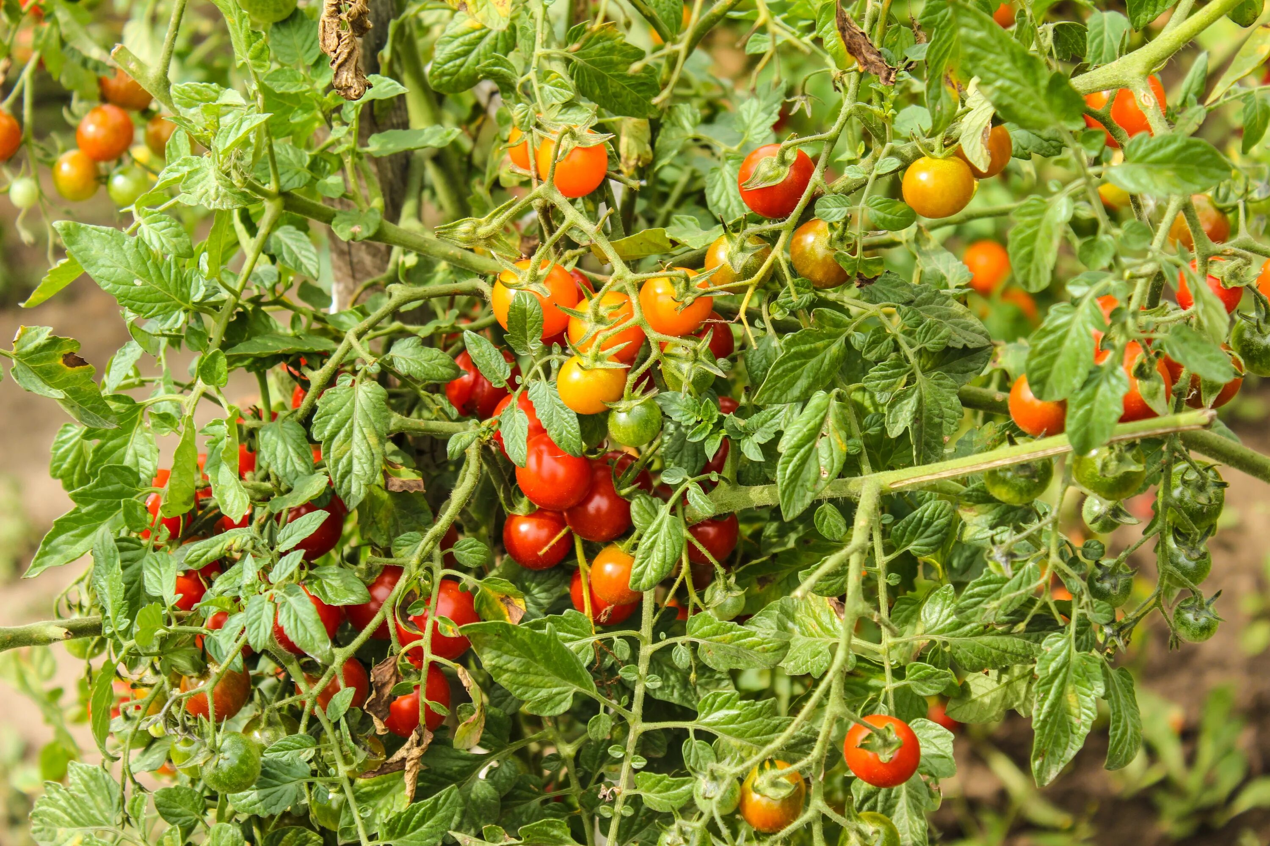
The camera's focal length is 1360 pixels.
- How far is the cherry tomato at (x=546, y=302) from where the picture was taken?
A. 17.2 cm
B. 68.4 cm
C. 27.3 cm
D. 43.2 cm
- D
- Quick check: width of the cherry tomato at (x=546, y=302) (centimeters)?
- 2.8 cm
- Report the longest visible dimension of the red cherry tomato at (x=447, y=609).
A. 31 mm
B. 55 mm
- A
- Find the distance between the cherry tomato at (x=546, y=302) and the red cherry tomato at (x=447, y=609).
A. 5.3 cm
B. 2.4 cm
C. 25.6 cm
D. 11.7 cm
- D
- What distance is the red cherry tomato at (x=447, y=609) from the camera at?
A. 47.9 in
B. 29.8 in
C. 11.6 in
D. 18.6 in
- D
